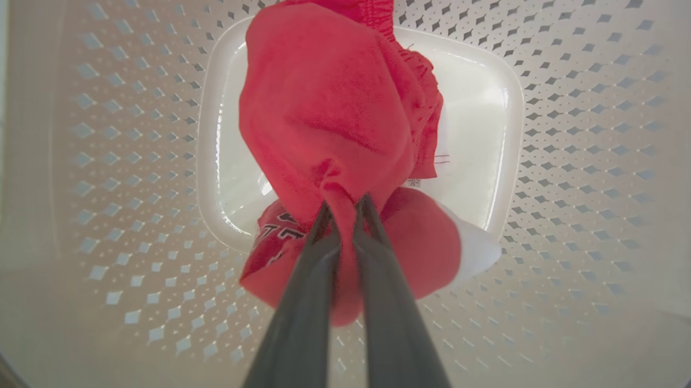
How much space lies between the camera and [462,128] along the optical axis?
9.70 inches

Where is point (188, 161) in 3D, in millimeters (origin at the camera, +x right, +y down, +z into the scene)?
(-110, -23, 204)

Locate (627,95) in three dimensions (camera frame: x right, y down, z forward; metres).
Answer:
(0.165, -0.058, 0.156)

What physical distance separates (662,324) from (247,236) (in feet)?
0.844

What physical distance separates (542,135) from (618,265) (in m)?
0.103

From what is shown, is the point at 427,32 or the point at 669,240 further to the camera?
the point at 427,32

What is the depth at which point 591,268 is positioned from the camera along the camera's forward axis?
0.564ft

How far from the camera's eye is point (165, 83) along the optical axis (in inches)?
6.56

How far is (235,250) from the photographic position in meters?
0.215

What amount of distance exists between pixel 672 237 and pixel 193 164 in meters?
0.290

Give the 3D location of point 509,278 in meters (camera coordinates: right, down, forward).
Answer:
(0.121, 0.062, 0.210)

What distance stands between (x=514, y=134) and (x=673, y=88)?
106mm

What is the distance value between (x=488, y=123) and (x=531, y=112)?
33 mm

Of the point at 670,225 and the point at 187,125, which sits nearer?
the point at 670,225

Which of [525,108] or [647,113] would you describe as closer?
[647,113]

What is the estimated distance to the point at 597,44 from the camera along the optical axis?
16.1 centimetres

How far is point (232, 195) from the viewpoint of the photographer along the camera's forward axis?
24.3 centimetres

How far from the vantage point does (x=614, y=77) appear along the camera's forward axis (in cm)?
16.0

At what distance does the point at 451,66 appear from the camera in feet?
0.759

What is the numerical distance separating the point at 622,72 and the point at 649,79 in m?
0.015

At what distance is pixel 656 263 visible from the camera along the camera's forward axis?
0.141 meters
